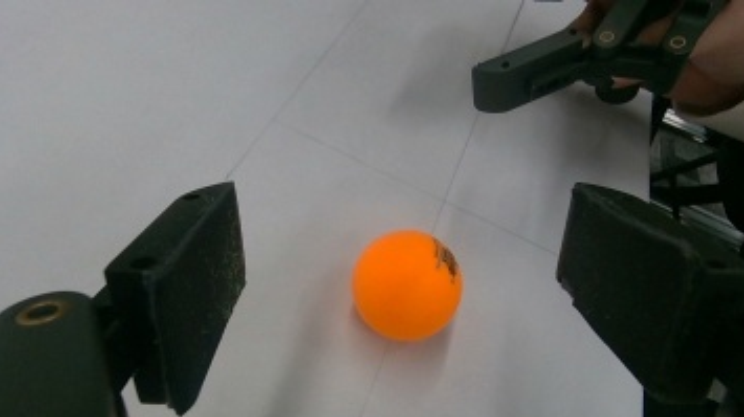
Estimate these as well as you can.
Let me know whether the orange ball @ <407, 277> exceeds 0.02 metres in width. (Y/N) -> Y
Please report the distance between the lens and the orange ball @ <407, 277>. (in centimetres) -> 15.0 centimetres
